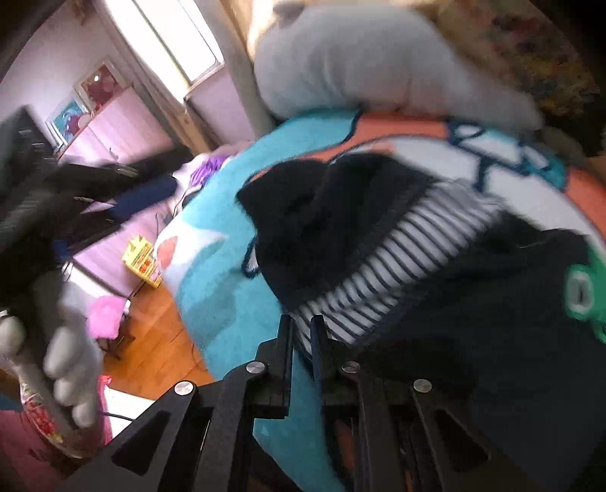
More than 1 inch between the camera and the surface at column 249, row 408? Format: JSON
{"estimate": true}
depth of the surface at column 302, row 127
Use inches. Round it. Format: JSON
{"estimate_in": 13}
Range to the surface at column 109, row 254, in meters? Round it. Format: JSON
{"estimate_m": 1.28}
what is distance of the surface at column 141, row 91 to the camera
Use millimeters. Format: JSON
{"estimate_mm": 919}
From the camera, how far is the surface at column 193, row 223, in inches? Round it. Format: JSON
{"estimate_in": 11}
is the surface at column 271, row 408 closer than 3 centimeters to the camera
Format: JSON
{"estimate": false}
